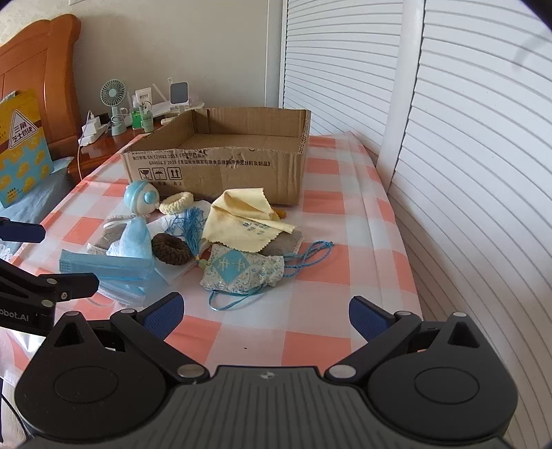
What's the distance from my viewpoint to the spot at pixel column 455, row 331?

Estimated at 7.6cm.

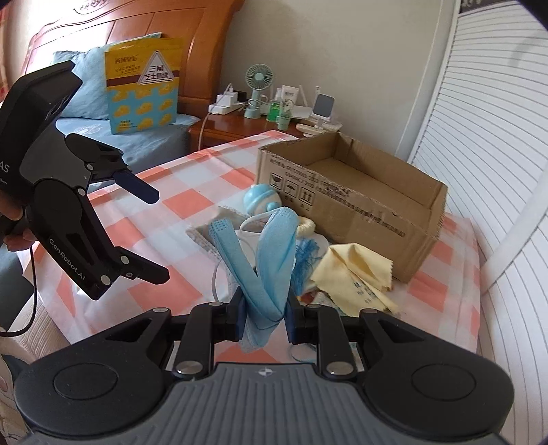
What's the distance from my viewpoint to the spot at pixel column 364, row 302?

Estimated at 22.8cm.

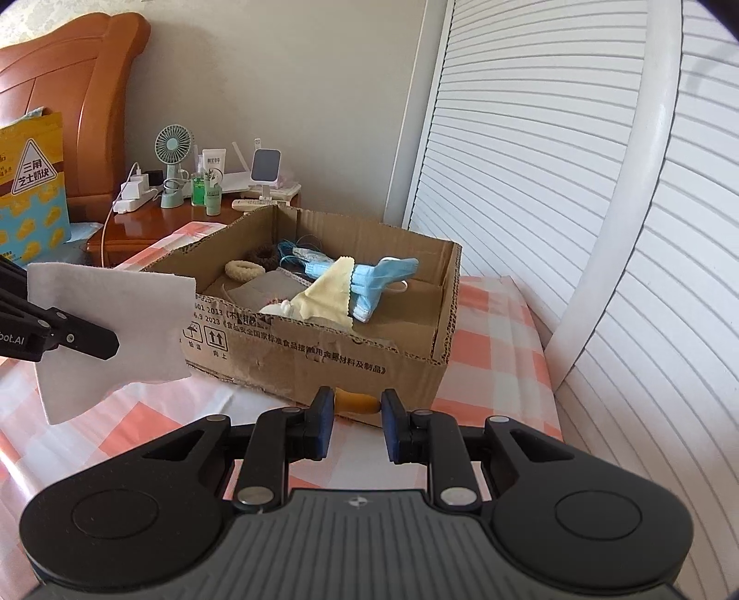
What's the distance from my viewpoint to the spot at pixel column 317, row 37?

Estimated at 71.0cm.

